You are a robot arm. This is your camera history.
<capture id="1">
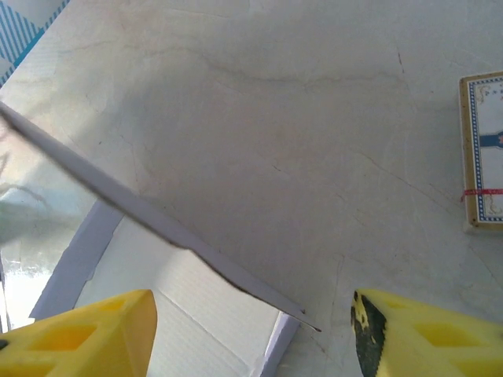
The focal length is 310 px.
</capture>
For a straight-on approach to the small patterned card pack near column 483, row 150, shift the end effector 122 millimeters to the right and 20 millimeters up.
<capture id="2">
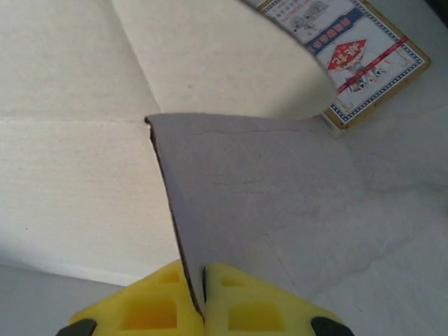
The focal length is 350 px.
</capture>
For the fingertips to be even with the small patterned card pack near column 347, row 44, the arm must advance 126 millimeters.
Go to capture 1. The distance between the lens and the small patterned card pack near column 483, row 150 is 160 millimeters.
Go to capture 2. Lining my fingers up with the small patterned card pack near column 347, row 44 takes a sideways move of 79 millimeters to the right.
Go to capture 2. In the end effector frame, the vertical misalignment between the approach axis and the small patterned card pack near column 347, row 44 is 42 millimeters up.
